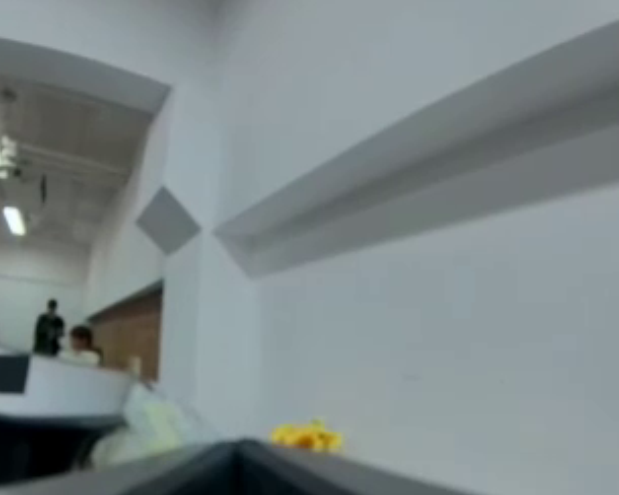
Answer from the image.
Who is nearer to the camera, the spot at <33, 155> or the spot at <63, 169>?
the spot at <33, 155>

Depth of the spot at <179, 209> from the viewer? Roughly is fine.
around 1.0 meters

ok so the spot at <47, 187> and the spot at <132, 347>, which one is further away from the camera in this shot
the spot at <47, 187>

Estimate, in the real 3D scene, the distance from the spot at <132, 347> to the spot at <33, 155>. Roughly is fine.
around 2.2 meters

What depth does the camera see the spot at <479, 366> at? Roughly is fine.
around 0.5 meters

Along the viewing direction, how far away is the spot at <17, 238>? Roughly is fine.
around 4.1 meters

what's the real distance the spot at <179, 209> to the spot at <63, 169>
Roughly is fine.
around 3.0 meters

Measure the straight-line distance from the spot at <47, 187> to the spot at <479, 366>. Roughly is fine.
around 4.8 meters

